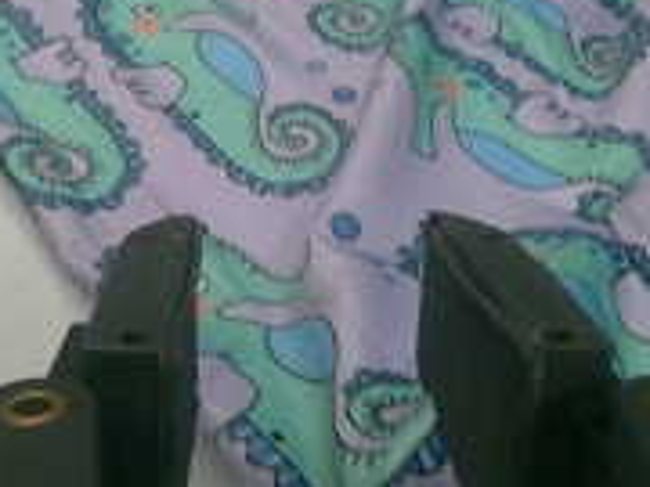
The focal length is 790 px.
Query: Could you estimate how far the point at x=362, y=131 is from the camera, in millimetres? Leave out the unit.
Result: 239
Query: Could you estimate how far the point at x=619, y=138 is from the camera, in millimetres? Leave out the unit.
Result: 254
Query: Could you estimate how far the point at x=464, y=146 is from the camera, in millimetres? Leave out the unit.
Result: 252
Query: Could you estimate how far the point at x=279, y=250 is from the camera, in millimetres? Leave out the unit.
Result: 213
